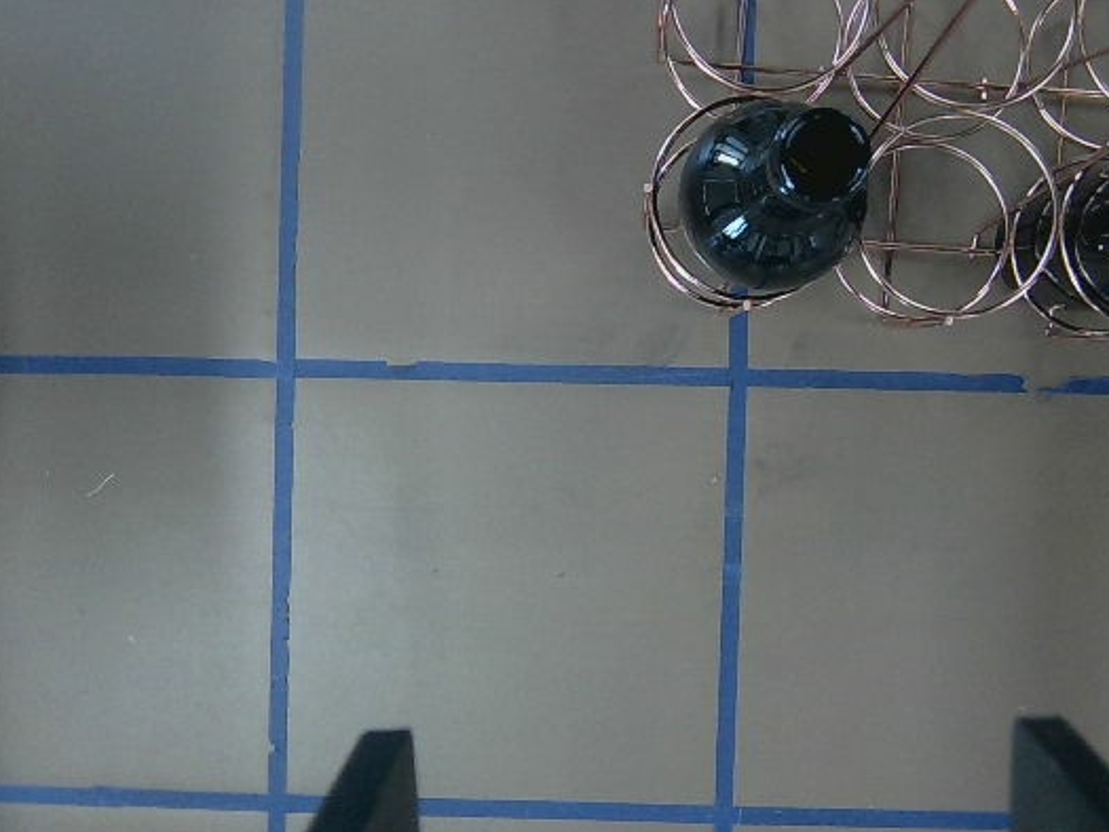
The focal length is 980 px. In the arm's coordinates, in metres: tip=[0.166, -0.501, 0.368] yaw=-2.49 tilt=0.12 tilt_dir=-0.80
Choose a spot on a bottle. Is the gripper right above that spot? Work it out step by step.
Bottle: pixel (778, 174)
Spot straight below the gripper: (670, 514)
Error right in the picture ~ 0.029 m
Error up in the picture ~ 0.121 m
Picture right, in the arm's axes = (cos(yaw), sin(yaw)) = (cos(-2.49), sin(-2.49)) = (-0.795, -0.606)
Picture up, in the arm's axes = (-sin(yaw), cos(yaw)) = (0.606, -0.795)
Move = error right * picture right + error up * picture up = 0.029 * (-0.795, -0.606) + 0.121 * (0.606, -0.795) = (0.050, -0.114) m
Goal = tip + move = (0.166, -0.501) + (0.050, -0.114) = (0.216, -0.615) m
Distance to move = sqrt(0.050**2 + (-0.114)**2) = 0.124 m
Lined up (within 0.02 m)? 0.124 >= 0.02, so no
